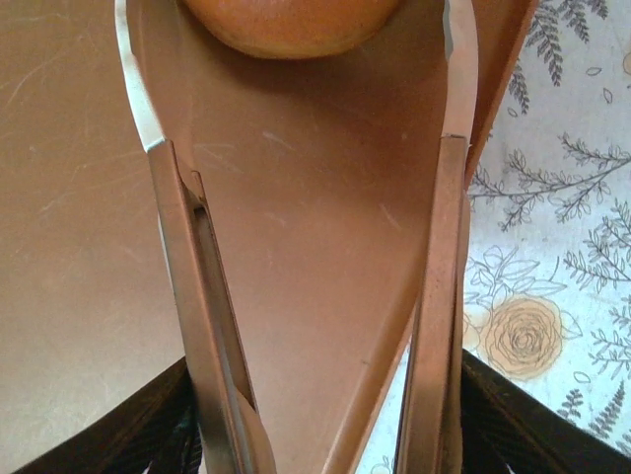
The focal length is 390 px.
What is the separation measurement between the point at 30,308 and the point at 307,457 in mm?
136

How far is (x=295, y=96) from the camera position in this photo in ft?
0.506

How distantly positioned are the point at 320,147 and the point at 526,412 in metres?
0.120

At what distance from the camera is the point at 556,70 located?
0.161 meters

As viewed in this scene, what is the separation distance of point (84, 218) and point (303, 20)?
11.5 centimetres

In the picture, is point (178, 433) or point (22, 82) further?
point (22, 82)

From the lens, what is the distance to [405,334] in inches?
6.45

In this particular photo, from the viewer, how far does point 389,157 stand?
159 mm

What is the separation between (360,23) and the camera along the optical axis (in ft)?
0.419

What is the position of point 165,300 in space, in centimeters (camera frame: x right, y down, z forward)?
(-6.4, 2.5, 16.1)

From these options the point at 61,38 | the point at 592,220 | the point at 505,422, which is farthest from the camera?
the point at 592,220

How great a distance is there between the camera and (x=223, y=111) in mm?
154

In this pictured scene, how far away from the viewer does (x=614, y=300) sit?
174 mm

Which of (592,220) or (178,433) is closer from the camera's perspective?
(178,433)

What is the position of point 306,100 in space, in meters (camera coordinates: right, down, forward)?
(-0.004, -0.057, 0.155)

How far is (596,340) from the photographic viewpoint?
0.577 ft
